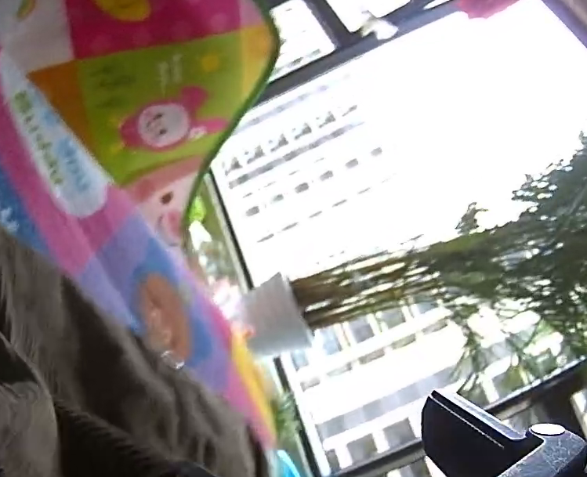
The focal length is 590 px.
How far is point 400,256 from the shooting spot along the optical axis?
2141 mm

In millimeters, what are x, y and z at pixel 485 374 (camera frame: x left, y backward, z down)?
(-737, -2114, 510)

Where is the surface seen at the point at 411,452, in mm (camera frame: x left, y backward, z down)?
(-460, -2106, 806)

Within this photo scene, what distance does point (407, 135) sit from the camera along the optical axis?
274.7 centimetres

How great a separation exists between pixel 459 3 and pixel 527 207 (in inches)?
35.75

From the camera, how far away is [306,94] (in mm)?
3018

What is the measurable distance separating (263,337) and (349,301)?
1.089 feet

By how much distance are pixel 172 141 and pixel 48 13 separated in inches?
9.55

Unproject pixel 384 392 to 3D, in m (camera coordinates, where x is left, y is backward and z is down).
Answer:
(-0.366, -2.254, 0.605)

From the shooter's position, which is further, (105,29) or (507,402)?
(507,402)

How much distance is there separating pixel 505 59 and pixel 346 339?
62.06 inches

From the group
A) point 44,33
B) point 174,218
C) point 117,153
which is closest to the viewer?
point 44,33

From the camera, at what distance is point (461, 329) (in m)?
2.14

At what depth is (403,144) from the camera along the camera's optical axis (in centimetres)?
273.8

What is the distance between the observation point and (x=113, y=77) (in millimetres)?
635

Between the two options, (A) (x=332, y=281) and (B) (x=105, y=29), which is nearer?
(B) (x=105, y=29)

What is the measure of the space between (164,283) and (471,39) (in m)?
2.72

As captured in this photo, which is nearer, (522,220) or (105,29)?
(105,29)

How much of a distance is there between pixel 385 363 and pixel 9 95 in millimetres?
2093

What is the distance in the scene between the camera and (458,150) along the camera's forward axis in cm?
262.3

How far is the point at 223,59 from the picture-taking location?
675 mm

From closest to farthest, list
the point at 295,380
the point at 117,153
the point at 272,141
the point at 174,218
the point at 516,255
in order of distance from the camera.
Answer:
the point at 117,153 < the point at 174,218 < the point at 516,255 < the point at 295,380 < the point at 272,141

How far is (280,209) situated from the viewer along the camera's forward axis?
9.309ft
